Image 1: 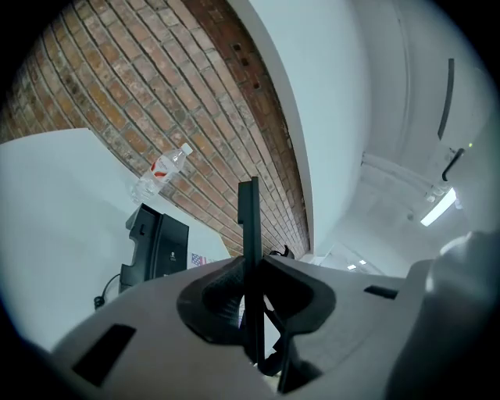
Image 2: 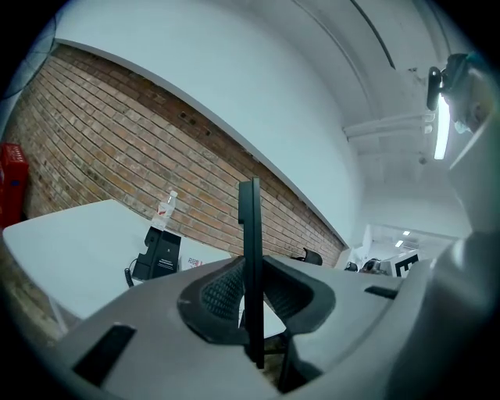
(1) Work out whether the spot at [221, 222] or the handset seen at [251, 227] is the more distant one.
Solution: spot at [221, 222]
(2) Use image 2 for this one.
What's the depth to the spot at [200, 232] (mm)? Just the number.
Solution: 705
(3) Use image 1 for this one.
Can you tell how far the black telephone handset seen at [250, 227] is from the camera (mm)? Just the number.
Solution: 109
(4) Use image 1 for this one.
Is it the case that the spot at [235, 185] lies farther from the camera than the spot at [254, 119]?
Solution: Yes
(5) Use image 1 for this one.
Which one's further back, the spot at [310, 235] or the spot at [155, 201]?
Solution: spot at [310, 235]
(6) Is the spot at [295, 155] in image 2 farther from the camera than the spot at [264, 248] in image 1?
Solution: No
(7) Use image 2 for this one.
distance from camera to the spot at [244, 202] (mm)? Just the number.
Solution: 116
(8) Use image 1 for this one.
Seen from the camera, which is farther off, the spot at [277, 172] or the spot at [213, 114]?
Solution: spot at [277, 172]
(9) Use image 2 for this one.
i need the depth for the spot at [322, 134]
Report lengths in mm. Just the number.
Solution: 1039
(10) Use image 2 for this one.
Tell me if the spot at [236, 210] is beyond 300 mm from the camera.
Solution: Yes
